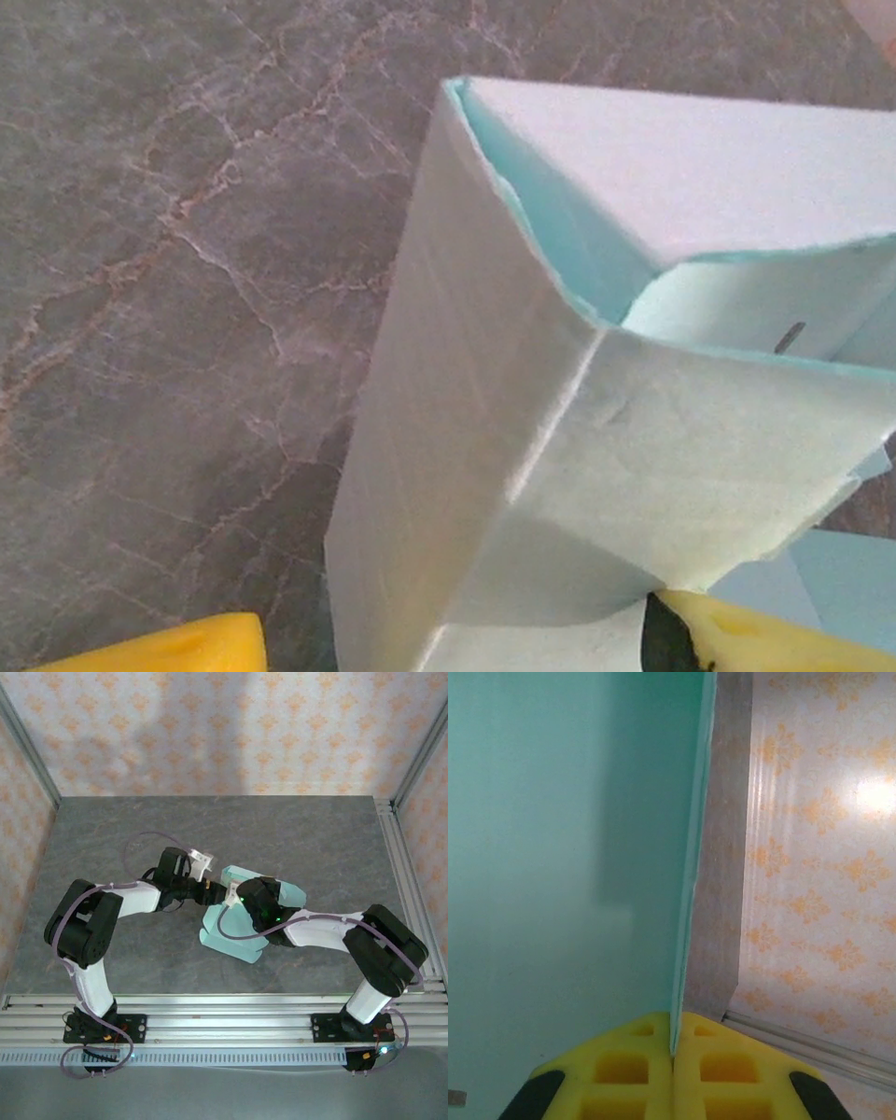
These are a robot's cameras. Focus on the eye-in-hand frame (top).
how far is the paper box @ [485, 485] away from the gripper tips 33 mm
